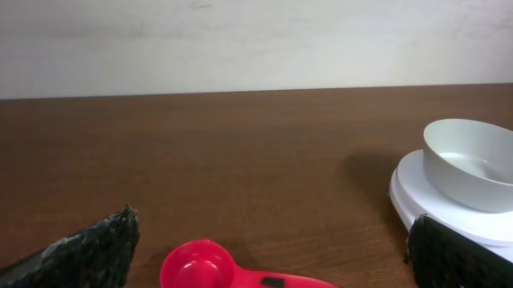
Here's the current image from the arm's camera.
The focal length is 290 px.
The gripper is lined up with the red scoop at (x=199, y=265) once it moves 7.0 cm to the left and 15.3 cm down.
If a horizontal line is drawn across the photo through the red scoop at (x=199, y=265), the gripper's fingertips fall above it.
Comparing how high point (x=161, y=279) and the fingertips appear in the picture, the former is lower.
